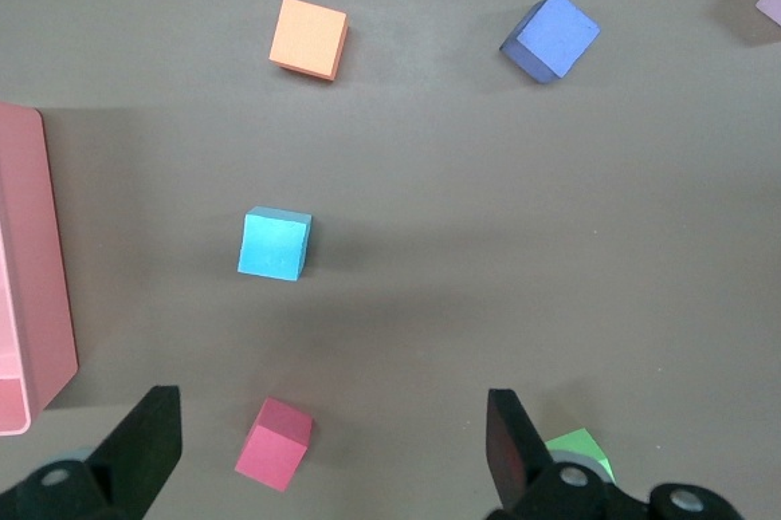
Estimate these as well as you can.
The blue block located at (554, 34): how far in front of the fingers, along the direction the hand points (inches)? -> Around 13.5 in
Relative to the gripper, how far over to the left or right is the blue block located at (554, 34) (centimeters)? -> 18.5 cm right
